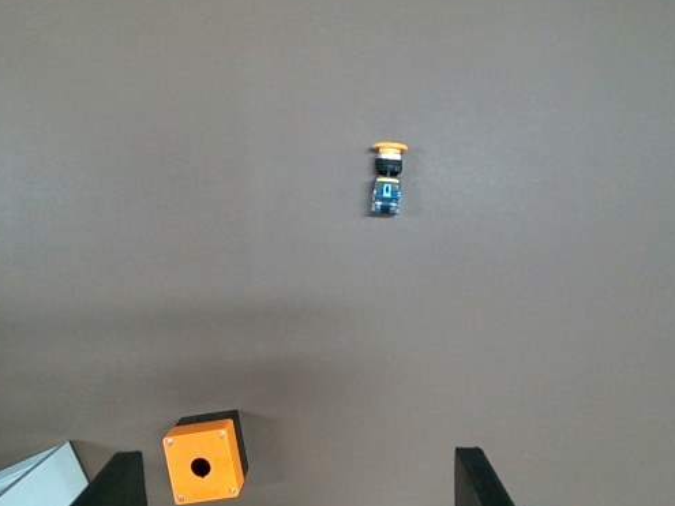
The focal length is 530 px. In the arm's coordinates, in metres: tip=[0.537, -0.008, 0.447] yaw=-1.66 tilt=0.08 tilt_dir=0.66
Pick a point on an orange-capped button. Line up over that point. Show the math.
Orange-capped button: at (386, 182)
Where the gripper would land: (342, 294)
Offset right in the image ≈ 0.051 m
Offset up in the image ≈ 0.126 m
Image right, in the arm's axes = (cos(yaw), sin(yaw)) = (cos(-1.66), sin(-1.66)) = (-0.089, -0.996)
Image up, in the arm's axes = (-sin(yaw), cos(yaw)) = (0.996, -0.089)
Move = offset right × image right + offset up × image up = 0.051 × (-0.089, -0.996) + 0.126 × (0.996, -0.089) = (0.121, -0.062) m
Target = tip + move = (0.537, -0.008) + (0.121, -0.062) = (0.658, -0.070) m
Length of the move = √(0.121² + (-0.062)²) = 0.136 m
Lined up before moving (within 0.02 m)? 0.136 ≥ 0.02, so no
